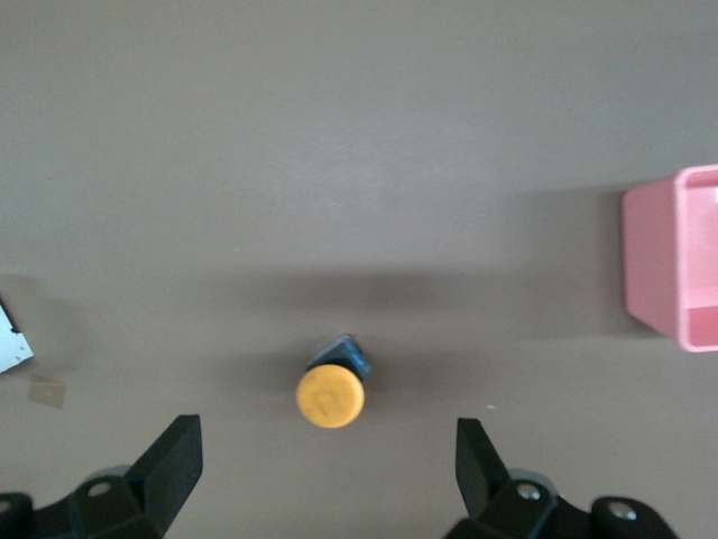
The pink box near column 671, row 212: which way does the yellow button have to move to get there, right or left?
Right
Would a finger opening of 20 millimeters be too small for the yellow button? Write 1 for yes and 0 for no.
1
For moving the yellow button to the pink box near column 671, row 212, state the direction in the image: up or down.
Up
